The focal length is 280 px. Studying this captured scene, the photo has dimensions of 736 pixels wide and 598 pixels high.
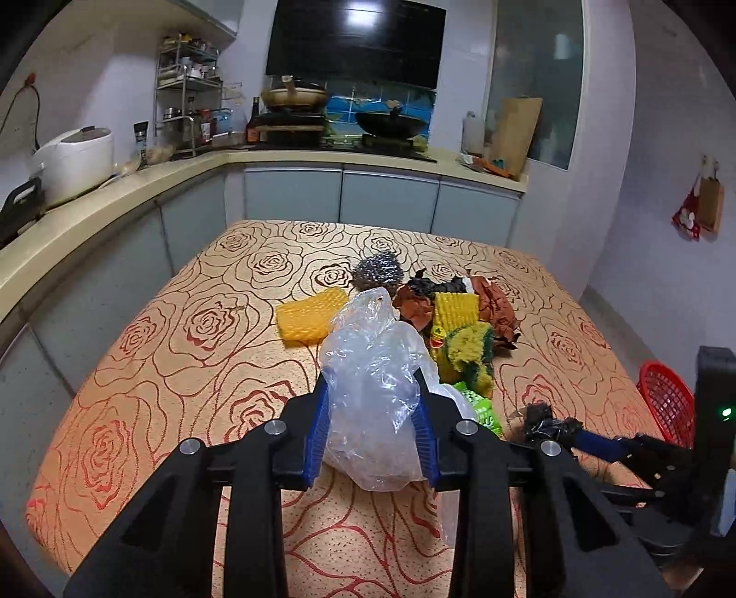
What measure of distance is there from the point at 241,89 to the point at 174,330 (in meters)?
1.475

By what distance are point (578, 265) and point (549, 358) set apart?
0.926 metres

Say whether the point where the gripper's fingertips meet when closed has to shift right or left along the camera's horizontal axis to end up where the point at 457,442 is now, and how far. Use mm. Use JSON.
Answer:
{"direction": "right", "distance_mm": 26}

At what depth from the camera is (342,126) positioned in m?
1.270

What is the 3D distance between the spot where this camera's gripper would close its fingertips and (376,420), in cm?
2.7

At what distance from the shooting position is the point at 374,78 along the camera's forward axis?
3.479ft

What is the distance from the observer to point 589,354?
293 mm

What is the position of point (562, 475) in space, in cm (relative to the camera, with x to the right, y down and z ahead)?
(5.1, 4.4, 5.1)

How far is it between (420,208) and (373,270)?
783 millimetres

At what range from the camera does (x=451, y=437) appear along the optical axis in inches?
2.96

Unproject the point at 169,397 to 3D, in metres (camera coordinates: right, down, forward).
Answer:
(-0.170, 0.079, 0.190)

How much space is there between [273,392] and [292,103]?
3.705ft

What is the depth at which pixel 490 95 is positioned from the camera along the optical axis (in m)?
1.146

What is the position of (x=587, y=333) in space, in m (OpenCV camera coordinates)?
(0.332, 0.042, 0.333)

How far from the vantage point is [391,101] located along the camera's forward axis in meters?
1.007

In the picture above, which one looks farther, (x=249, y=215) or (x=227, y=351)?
(x=249, y=215)

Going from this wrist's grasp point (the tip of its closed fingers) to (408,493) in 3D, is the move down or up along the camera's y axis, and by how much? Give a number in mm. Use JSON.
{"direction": "down", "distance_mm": 91}

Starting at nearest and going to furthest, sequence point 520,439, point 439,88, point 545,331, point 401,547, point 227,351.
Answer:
point 401,547, point 520,439, point 227,351, point 545,331, point 439,88

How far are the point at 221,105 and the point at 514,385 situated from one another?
1.665 metres

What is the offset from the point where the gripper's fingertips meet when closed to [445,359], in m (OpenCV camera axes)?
(0.062, 0.007, 0.085)

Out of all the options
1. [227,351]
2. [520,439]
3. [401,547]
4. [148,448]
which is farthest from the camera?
[227,351]

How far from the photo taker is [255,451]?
66 millimetres

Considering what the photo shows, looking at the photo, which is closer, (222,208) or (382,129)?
(222,208)

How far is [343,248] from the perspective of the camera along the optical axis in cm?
45.4

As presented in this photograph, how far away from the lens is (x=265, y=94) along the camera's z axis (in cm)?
88.1

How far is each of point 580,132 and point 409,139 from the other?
2.480 feet
